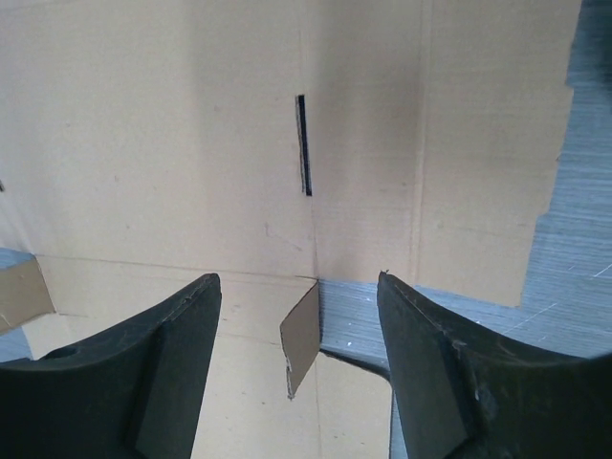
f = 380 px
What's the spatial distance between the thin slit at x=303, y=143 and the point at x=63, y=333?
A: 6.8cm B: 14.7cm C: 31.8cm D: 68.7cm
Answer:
C
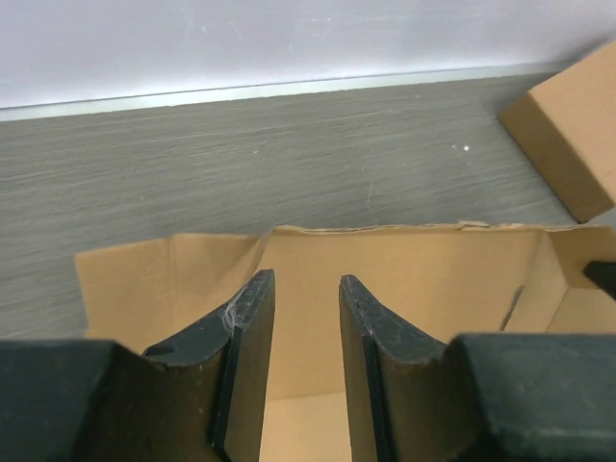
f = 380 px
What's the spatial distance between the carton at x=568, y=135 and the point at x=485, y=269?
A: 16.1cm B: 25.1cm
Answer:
B
